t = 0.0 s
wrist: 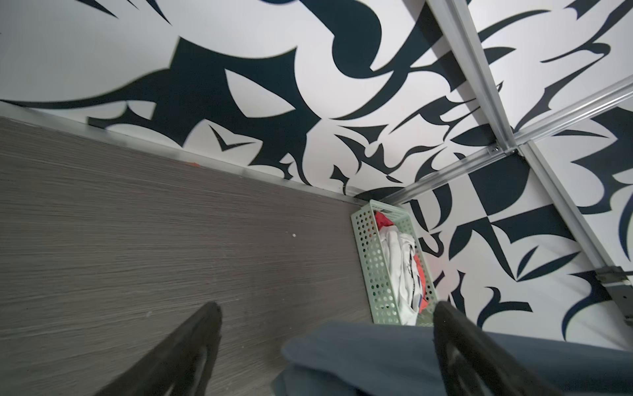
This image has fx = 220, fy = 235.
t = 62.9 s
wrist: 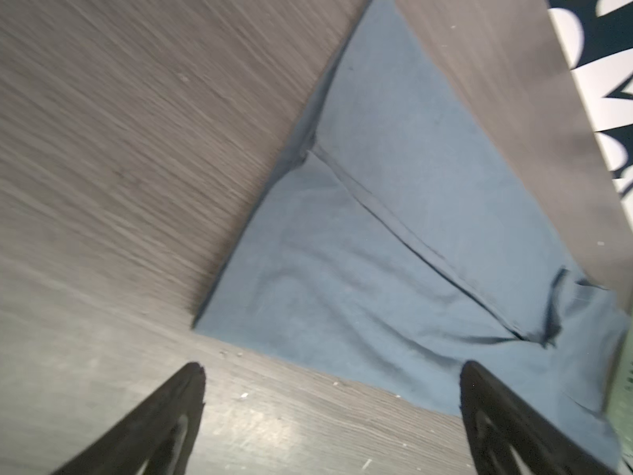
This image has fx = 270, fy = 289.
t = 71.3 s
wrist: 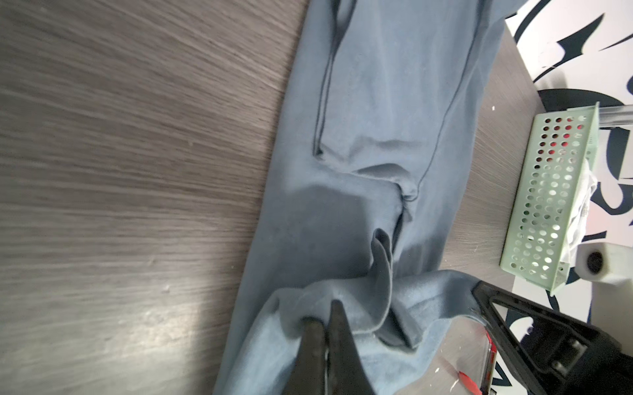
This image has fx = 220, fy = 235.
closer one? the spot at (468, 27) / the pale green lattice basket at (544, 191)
The spot at (468, 27).
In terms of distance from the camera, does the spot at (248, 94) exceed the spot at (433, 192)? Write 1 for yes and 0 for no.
0
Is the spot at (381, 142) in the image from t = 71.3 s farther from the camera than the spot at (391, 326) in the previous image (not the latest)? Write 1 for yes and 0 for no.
0
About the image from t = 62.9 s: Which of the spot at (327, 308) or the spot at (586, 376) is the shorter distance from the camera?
The spot at (327, 308).
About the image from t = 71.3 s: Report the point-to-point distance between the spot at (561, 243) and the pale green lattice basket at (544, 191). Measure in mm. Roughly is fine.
92 mm.
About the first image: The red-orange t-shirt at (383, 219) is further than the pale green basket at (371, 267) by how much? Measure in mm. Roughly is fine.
126 mm.
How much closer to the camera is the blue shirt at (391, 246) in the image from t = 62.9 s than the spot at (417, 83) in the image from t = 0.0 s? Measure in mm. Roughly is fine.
168 mm.
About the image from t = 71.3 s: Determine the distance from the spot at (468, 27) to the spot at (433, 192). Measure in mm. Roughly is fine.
155 mm.
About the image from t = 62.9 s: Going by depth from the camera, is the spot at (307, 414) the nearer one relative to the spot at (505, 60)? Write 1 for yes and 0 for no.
1
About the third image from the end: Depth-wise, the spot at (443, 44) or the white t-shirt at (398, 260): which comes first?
The spot at (443, 44).
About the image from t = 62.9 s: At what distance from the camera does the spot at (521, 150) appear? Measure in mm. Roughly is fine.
296 mm.
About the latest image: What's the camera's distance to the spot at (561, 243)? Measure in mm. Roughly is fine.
394 mm.
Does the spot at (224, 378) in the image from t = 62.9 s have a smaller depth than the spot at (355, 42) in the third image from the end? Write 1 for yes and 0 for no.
1
